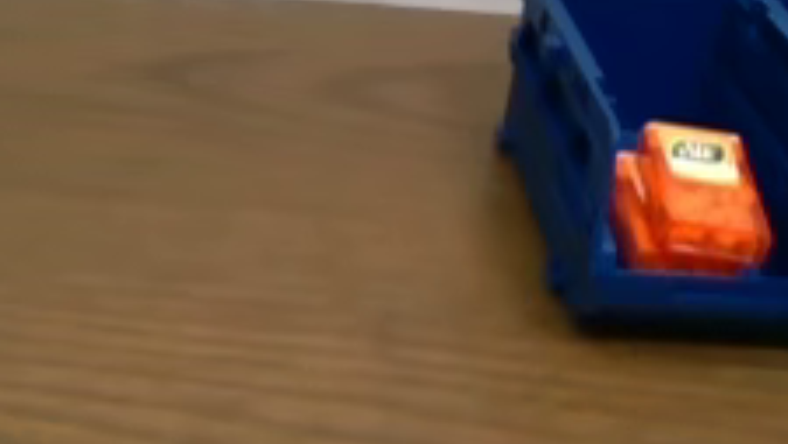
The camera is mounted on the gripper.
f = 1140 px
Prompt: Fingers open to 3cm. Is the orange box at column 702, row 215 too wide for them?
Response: yes

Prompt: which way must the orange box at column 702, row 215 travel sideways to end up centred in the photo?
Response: left

